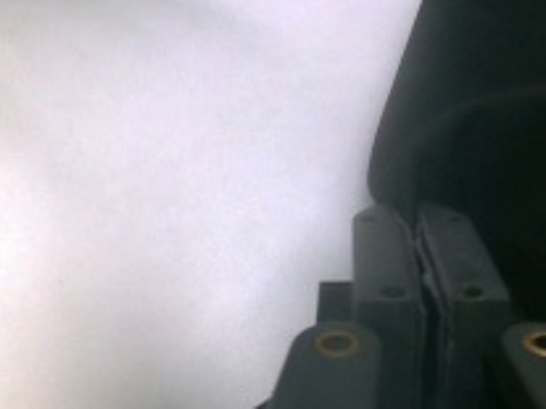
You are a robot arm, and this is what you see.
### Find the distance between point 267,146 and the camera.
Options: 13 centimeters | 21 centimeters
13 centimeters

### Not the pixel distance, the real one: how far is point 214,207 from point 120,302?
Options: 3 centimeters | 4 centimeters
3 centimeters

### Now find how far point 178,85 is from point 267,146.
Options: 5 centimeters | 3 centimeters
3 centimeters

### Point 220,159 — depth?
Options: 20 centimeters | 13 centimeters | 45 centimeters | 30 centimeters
13 centimeters

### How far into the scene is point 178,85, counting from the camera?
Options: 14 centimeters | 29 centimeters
14 centimeters

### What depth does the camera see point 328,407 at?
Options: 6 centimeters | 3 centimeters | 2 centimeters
6 centimeters

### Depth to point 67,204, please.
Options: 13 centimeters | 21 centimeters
13 centimeters

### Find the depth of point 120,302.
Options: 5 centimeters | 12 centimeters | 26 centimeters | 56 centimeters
12 centimeters

